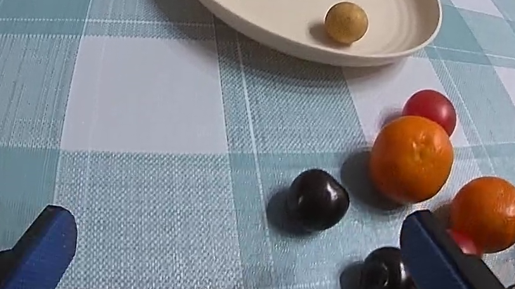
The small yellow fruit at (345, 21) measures 1.0 inches across.
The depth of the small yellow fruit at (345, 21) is 8.6 inches.
